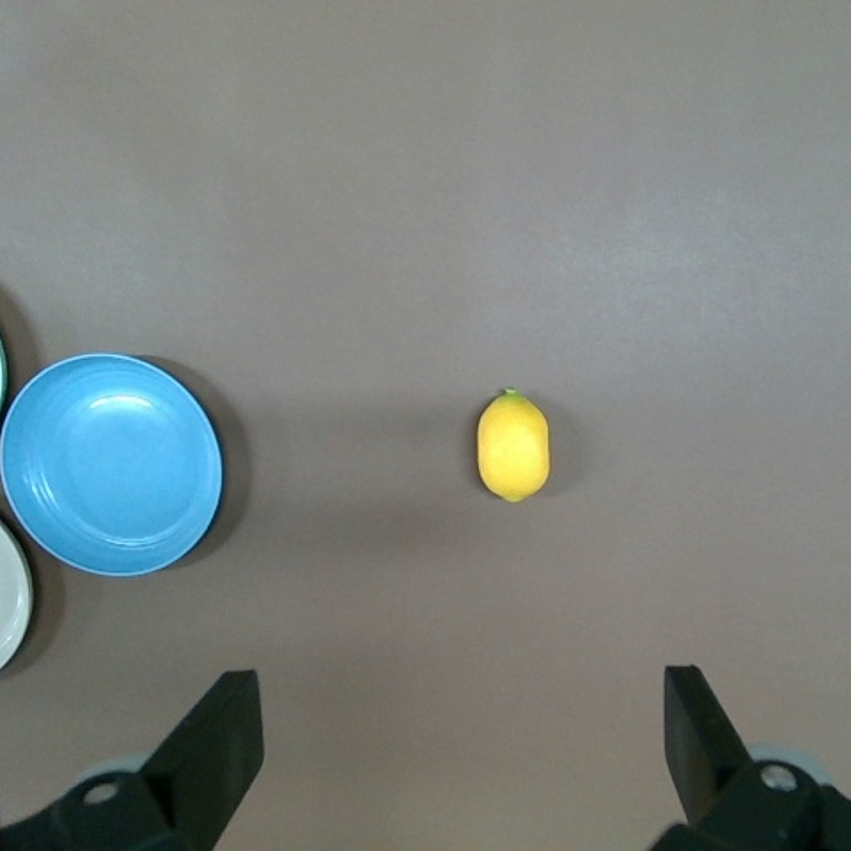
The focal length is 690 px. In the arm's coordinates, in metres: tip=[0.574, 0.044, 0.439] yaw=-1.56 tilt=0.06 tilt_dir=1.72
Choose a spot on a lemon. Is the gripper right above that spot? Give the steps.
Lemon: at (511, 426)
Spot straight below the gripper: (519, 445)
Offset right in the picture ~ -0.007 m
Offset up in the picture ~ 0.014 m
Picture right, in the arm's axes = (cos(yaw), sin(yaw)) = (cos(-1.56), sin(-1.56)) = (0.011, -1.000)
Picture up, in the arm's axes = (-sin(yaw), cos(yaw)) = (1.000, 0.011)
Move = offset right * picture right + offset up * picture up = -0.007 * (0.011, -1.000) + 0.014 * (1.000, 0.011) = (0.014, 0.007) m
New position = tip + move = (0.574, 0.044) + (0.014, 0.007) = (0.588, 0.051) m
Distance to move = sqrt(0.014**2 + 0.007**2) = 0.016 m
Lined up (within 0.02 m)? 0.016 < 0.02, so yes
